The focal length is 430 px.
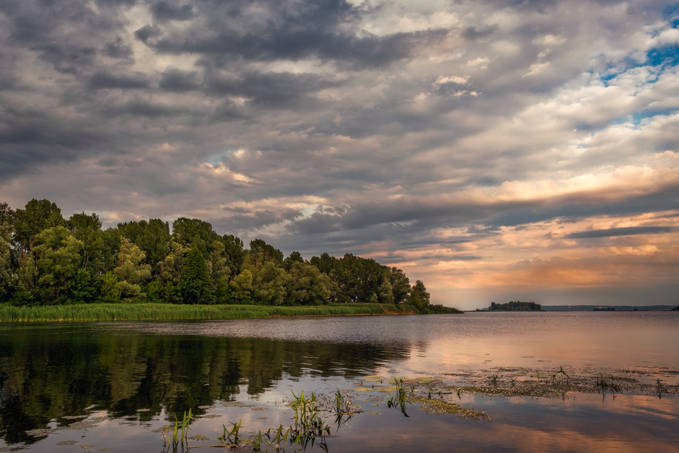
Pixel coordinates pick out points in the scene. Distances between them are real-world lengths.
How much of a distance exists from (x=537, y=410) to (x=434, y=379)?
7.47 meters

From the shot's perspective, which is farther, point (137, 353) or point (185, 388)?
point (137, 353)

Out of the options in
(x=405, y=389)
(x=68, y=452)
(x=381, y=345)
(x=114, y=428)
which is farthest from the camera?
(x=381, y=345)

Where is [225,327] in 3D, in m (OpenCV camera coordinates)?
(-19.11, 16.84, 72.75)

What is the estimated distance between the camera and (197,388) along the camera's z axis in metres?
21.1

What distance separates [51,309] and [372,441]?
8240 centimetres

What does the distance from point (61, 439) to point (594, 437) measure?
54.2 feet

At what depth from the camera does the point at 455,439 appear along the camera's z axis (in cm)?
1365

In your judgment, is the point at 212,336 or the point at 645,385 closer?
the point at 645,385

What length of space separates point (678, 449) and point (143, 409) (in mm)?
17985

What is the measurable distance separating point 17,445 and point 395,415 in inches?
472

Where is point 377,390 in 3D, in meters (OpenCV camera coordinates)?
(1.81, 7.92, 20.92)

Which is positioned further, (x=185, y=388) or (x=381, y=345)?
(x=381, y=345)

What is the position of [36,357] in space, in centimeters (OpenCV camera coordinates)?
(-2114, 914, 3028)

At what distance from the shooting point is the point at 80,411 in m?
16.3

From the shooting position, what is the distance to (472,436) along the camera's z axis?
13.9 m

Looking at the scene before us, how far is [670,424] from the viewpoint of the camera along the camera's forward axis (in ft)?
50.4

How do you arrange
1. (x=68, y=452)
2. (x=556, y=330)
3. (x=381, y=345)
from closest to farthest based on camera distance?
(x=68, y=452) → (x=381, y=345) → (x=556, y=330)

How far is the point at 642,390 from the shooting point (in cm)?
2130

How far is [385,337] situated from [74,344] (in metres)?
35.6

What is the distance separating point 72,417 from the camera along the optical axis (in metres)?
15.5

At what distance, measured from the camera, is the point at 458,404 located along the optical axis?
60.0 feet

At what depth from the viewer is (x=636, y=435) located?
1431 cm
